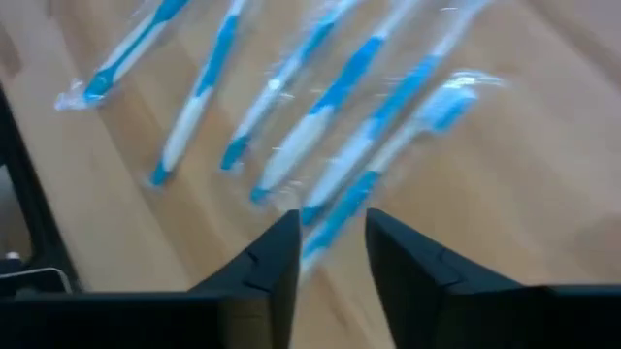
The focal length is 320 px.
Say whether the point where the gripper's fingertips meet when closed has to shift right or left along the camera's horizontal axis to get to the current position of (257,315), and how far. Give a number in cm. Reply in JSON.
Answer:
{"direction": "left", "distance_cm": 1.8}

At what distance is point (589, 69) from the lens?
162 millimetres

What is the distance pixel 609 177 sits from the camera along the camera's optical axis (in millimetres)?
152

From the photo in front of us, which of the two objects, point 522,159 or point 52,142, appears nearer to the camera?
point 522,159

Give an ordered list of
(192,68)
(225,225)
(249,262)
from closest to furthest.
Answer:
(249,262) → (225,225) → (192,68)

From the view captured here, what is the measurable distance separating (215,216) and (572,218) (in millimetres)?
188

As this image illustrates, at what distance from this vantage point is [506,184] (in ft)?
0.527

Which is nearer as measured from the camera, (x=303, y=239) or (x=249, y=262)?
(x=249, y=262)

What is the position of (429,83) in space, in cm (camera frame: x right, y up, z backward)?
(6.7, 4.9, -17.5)

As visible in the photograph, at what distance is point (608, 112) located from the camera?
0.157 metres

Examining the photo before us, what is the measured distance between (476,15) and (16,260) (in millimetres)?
307

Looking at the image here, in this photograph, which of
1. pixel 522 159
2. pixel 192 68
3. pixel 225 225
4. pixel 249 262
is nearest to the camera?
pixel 249 262

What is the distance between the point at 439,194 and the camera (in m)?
0.166

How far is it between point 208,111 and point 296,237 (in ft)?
0.466

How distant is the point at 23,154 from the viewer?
0.741 ft

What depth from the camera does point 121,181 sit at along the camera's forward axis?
0.674 feet

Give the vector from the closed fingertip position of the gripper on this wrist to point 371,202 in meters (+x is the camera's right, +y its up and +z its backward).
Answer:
(0.023, 0.002, -0.063)

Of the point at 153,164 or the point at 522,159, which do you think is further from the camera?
the point at 153,164

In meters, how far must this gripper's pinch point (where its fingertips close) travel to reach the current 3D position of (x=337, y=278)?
0.073

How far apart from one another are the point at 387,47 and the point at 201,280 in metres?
0.175

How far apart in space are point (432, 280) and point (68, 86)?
0.273 metres

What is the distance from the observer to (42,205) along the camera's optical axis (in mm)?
215

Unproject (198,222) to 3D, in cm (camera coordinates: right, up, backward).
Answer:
(-6.7, -3.1, -19.0)

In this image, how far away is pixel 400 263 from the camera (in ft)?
0.253

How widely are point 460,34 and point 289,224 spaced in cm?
15.6

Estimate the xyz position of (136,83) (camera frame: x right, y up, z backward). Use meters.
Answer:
(-0.118, 0.060, -0.216)

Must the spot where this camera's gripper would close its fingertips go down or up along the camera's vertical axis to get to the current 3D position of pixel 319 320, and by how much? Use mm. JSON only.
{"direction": "down", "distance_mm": 62}
